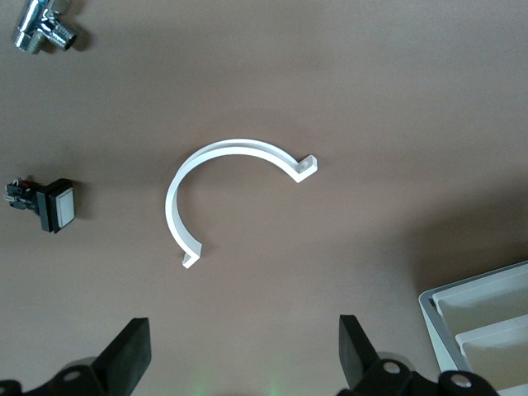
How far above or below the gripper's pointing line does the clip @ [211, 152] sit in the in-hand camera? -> 97 mm up
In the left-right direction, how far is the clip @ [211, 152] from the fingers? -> 43 mm to the left
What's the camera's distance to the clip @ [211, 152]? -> 311 mm
